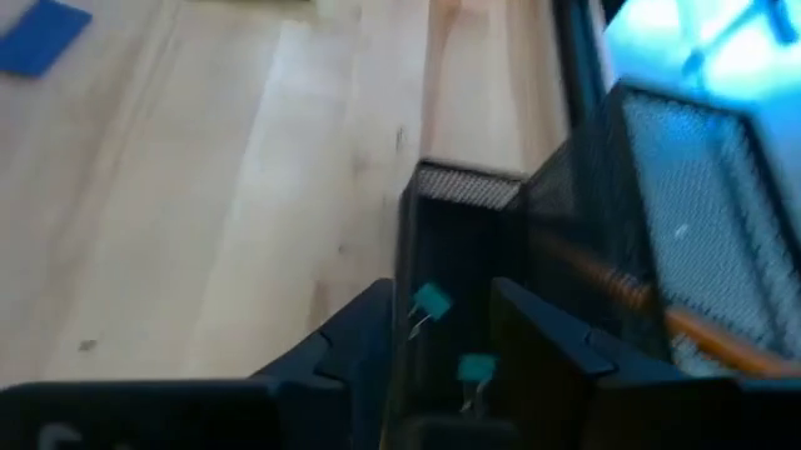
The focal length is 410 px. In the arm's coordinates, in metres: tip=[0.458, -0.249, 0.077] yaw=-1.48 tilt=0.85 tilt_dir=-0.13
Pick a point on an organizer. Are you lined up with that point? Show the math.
Organizer: pixel (466, 188)
Where the gripper would land if lowered straight down: (387, 349)
Offset right in the picture ≈ 0.036 m
Offset up in the picture ≈ 0.081 m
Picture right, in the arm's axes = (cos(yaw), sin(yaw)) = (cos(-1.48), sin(-1.48)) = (0.091, -0.996)
Picture up, in the arm's axes = (-sin(yaw), cos(yaw)) = (0.996, 0.091)
Move = offset right × picture right + offset up × picture up = 0.036 × (0.091, -0.996) + 0.081 × (0.996, 0.091) = (0.084, -0.028) m
Goal = tip + move = (0.458, -0.249) + (0.084, -0.028) = (0.542, -0.277) m
Length of the move = √(0.084² + (-0.028)²) = 0.089 m
Lined up (within 0.02 m)? 0.089 ≥ 0.02, so no
